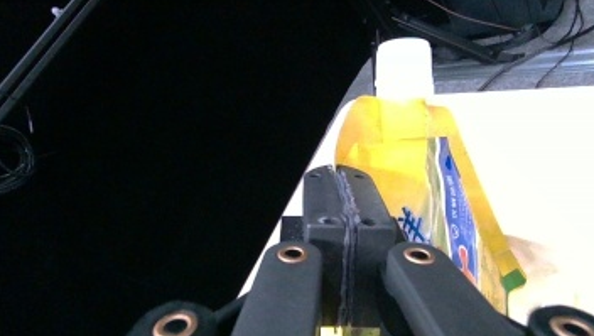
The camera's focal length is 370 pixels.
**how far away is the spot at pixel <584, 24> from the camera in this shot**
It's 116.0 cm away.

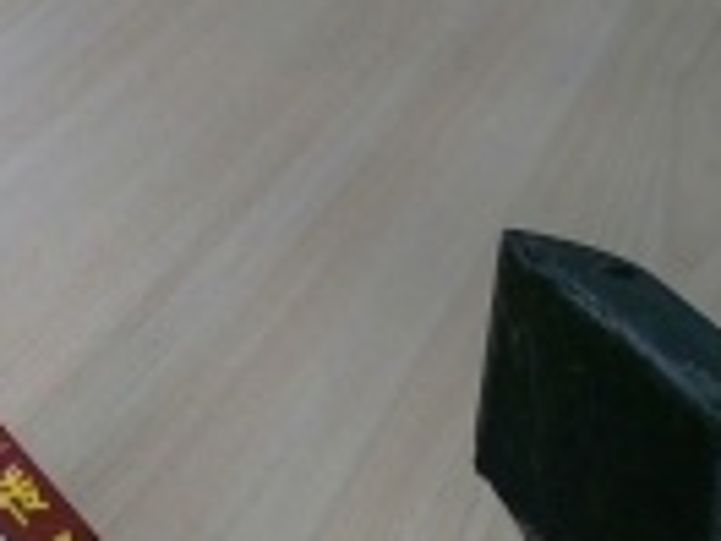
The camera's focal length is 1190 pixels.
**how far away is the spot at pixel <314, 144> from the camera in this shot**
It's 24.8 cm away.

